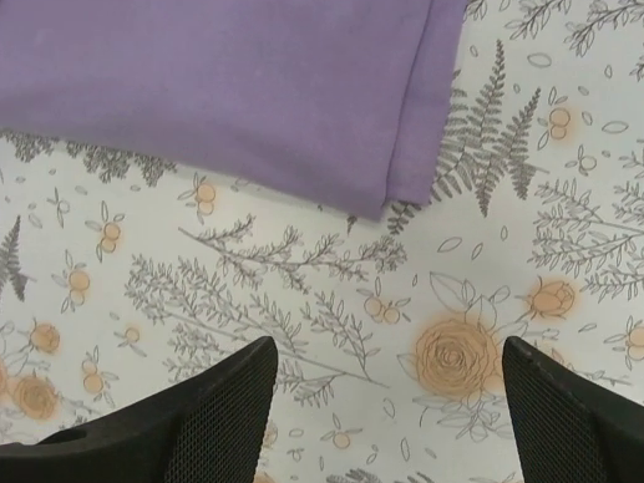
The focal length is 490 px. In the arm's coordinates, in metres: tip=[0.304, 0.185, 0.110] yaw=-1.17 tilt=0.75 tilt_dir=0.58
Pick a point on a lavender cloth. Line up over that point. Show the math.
Lavender cloth: at (302, 87)
Where the gripper would land: (423, 297)
Gap right in the picture ≈ -0.051 m
Gap up in the picture ≈ 0.097 m
Picture right, in the arm's axes = (cos(yaw), sin(yaw)) = (cos(-1.17), sin(-1.17)) = (0.390, -0.921)
Picture up, in the arm's axes = (-sin(yaw), cos(yaw)) = (0.921, 0.390)
Move = gap right × picture right + gap up × picture up = -0.051 × (0.390, -0.921) + 0.097 × (0.921, 0.390) = (0.069, 0.085) m
Target = tip + move = (0.304, 0.185) + (0.069, 0.085) = (0.373, 0.270) m
Distance to move = √(0.069² + 0.085²) = 0.109 m
Lined up to begin with (within 0.02 m)? 0.109 ≥ 0.02, so no
